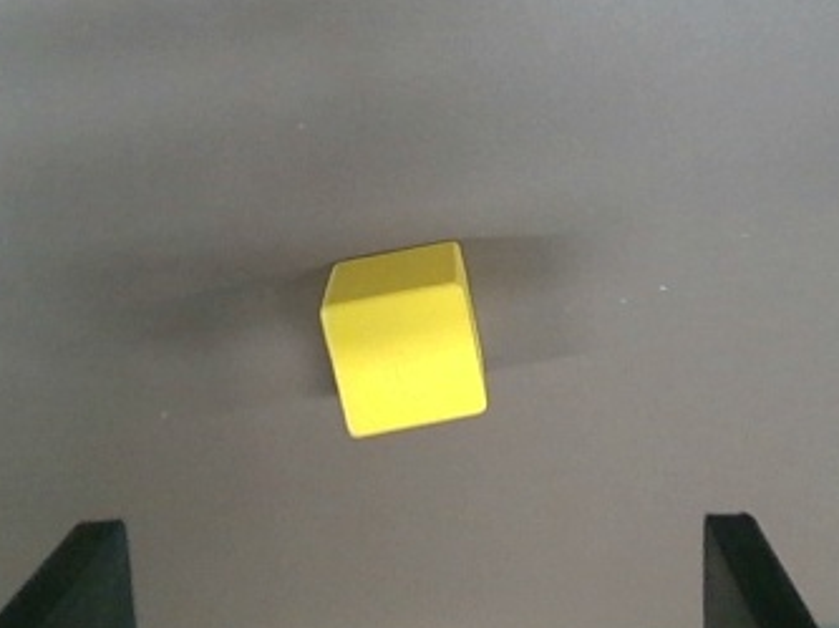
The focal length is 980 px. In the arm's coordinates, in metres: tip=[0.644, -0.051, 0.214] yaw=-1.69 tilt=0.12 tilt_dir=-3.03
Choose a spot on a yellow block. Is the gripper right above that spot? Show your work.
Yellow block: pixel (394, 314)
Spot straight below the gripper: (433, 205)
Gap right in the image ~ -0.014 m
Gap up in the image ~ -0.026 m
Image right, in the arm's axes = (cos(yaw), sin(yaw)) = (cos(-1.69), sin(-1.69)) = (-0.119, -0.993)
Image up, in the arm's axes = (-sin(yaw), cos(yaw)) = (0.993, -0.119)
Move = gap right * image right + gap up * image up = -0.014 * (-0.119, -0.993) + (-0.026) * (0.993, -0.119) = (-0.024, 0.017) m
New position = tip + move = (0.644, -0.051) + (-0.024, 0.017) = (0.620, -0.034) m
Length of the move = sqrt((-0.024)**2 + 0.017**2) = 0.029 m
Lined up (within 0.02 m)? 0.029 >= 0.02, so no
